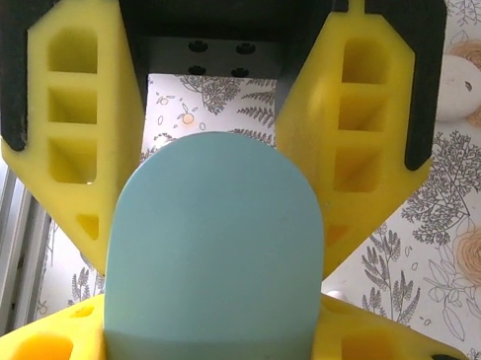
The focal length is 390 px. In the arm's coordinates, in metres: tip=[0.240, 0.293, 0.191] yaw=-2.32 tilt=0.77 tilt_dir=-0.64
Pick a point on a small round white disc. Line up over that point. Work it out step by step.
Small round white disc: at (461, 87)
Going straight down, the gripper lands at: (205, 315)
Error right in the image: about 0.167 m
Error up in the image: about 0.139 m
Image right, in the arm's axes = (cos(yaw), sin(yaw)) = (cos(-2.32), sin(-2.32)) = (-0.681, -0.732)
Image up, in the arm's axes = (-sin(yaw), cos(yaw)) = (0.732, -0.681)
Move = error right * image right + error up * image up = 0.167 * (-0.681, -0.732) + 0.139 * (0.732, -0.681) = (-0.012, -0.217) m
Goal = tip + move = (0.240, 0.293) + (-0.012, -0.217) = (0.228, 0.076) m
Length of the move = sqrt((-0.012)^2 + (-0.217)^2) = 0.217 m
Already lined up (within 0.02 m)? 0.217 >= 0.02, so no
